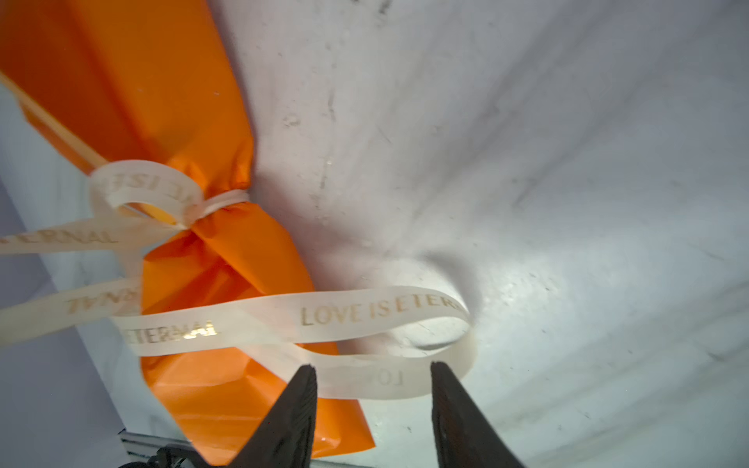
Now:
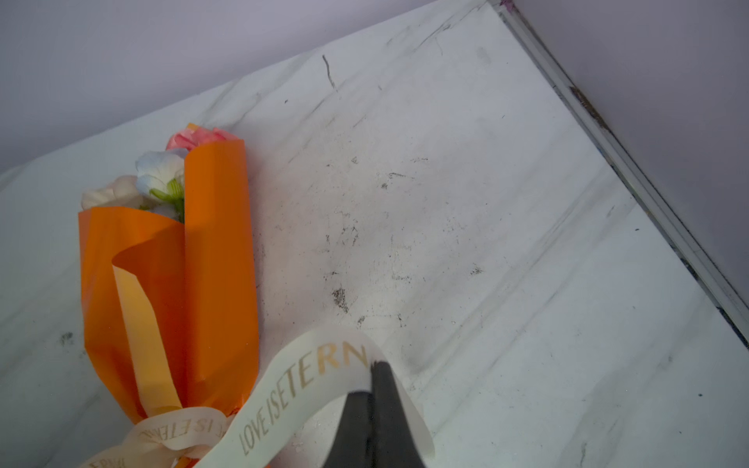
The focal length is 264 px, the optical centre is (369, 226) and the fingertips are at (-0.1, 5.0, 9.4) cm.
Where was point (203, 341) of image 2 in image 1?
[129, 82]
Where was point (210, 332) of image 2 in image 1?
[131, 66]
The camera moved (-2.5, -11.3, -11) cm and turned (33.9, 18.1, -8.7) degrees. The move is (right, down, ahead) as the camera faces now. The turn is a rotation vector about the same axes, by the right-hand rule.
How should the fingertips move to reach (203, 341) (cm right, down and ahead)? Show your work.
In image 1: (129, 82)
Lens distortion: small
Corrected for the turn = (129, 82) rotated by (-33.9, -18.1, 8.7) degrees = (16, 185)
Parallax in x = 16 - 203 = -187 px
Pixels from centre = 16 - 369 = -353 px
Depth = (focal length * move right - pixels from centre * move ahead) / parallax = (264 * (-2.5) - (-353) * (-11)) / (-187) = (-660 - 3883) / (-187) = -4543 / (-187) = 24.3 cm
Right of the camera: about -15.3 cm
Down from the camera: about 9.9 cm
Offset = (right, down, depth) - fingertips = (-15.3, 9.9, 24.3) - (-0.1, 5.0, 9.4) = (-15.2, 4.9, 14.9) cm
Is that point where the fingertips would close? no
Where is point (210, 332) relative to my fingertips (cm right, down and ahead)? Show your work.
In image 1: (131, 66)
Lens distortion: small
Corrected for the turn = (131, 66) rotated by (-33.9, -18.1, 8.7) degrees = (33, 173)
Parallax in x = 33 - 210 = -177 px
Pixels from centre = 33 - 369 = -336 px
Depth = (focal length * move right - pixels from centre * move ahead) / parallax = (264 * (-2.5) - (-336) * (-11)) / (-177) = (-660 - 3696) / (-177) = -4356 / (-177) = 24.6 cm
Right of the camera: about -14.9 cm
Down from the camera: about 9.2 cm
Offset = (right, down, depth) - fingertips = (-14.9, 9.2, 24.6) - (-0.1, 5.0, 9.4) = (-14.8, 4.2, 15.2) cm
Is that point where the fingertips would close? no
